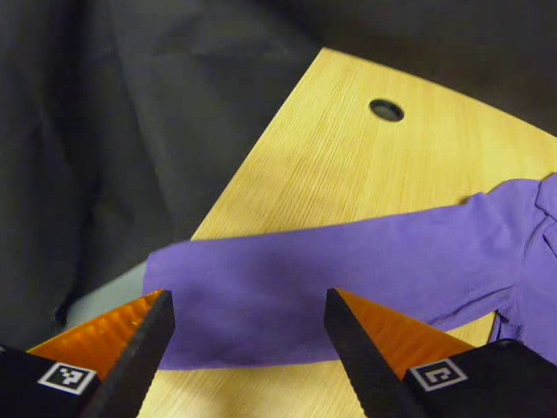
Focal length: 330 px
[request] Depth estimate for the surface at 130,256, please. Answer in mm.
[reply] About 946 mm.
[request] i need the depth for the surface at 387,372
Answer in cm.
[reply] About 8.7 cm.
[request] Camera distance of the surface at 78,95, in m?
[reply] About 0.528 m.
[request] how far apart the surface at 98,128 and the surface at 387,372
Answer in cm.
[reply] About 75.0 cm.
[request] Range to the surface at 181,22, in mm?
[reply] About 533 mm.
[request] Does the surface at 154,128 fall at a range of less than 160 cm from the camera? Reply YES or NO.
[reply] YES.
